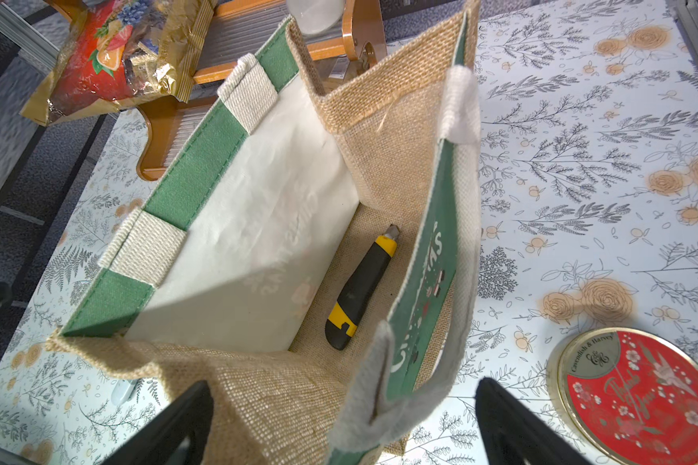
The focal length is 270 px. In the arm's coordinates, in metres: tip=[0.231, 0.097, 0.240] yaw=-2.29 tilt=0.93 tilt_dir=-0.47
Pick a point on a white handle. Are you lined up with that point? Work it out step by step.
White handle: pixel (371, 394)
Going straight down, the gripper lands at: (342, 394)
Error right in the picture: about 0.011 m
Error up in the picture: about 0.001 m
Picture right, in the arm's axes = (cos(yaw), sin(yaw)) = (cos(-2.29), sin(-2.29)) = (-0.659, -0.752)
Picture up, in the arm's axes = (-sin(yaw), cos(yaw)) = (0.752, -0.659)
Move = error right * picture right + error up * picture up = 0.011 * (-0.659, -0.752) + 0.001 * (0.752, -0.659) = (-0.006, -0.009) m
Target = tip + move = (0.231, 0.097) + (-0.006, -0.009) = (0.225, 0.088) m
Distance to move = sqrt((-0.006)^2 + (-0.009)^2) = 0.011 m
Lined up (within 0.02 m)? 0.011 < 0.02, so yes
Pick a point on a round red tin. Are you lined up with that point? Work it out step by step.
Round red tin: pixel (637, 398)
Going straight down, the gripper lands at: (342, 394)
Error right in the picture: about 0.183 m
Error up in the picture: about -0.007 m
Picture right, in the arm's axes = (cos(yaw), sin(yaw)) = (cos(-2.29), sin(-2.29)) = (-0.659, -0.752)
Picture up, in the arm's axes = (-sin(yaw), cos(yaw)) = (0.752, -0.659)
Move = error right * picture right + error up * picture up = 0.183 * (-0.659, -0.752) + (-0.007) * (0.752, -0.659) = (-0.126, -0.133) m
Target = tip + move = (0.231, 0.097) + (-0.126, -0.133) = (0.105, -0.036) m
Distance to move = sqrt((-0.126)^2 + (-0.133)^2) = 0.183 m
Lined up (within 0.02 m)? 0.183 >= 0.02, so no
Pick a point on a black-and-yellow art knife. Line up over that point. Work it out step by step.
Black-and-yellow art knife: pixel (361, 286)
Going straight down, the gripper lands at: (342, 394)
Error right in the picture: about -0.046 m, after correcting for the viewing angle (in raw pixels, the point is right of the landing spot)
Error up in the picture: about 0.102 m
Picture right, in the arm's axes = (cos(yaw), sin(yaw)) = (cos(-2.29), sin(-2.29)) = (-0.659, -0.752)
Picture up, in the arm's axes = (-sin(yaw), cos(yaw)) = (0.752, -0.659)
Move = error right * picture right + error up * picture up = -0.046 * (-0.659, -0.752) + 0.102 * (0.752, -0.659) = (0.107, -0.033) m
Target = tip + move = (0.231, 0.097) + (0.107, -0.033) = (0.338, 0.064) m
Distance to move = sqrt(0.107^2 + (-0.033)^2) = 0.112 m
Lined up before the move (within 0.02 m)? 0.112 >= 0.02, so no
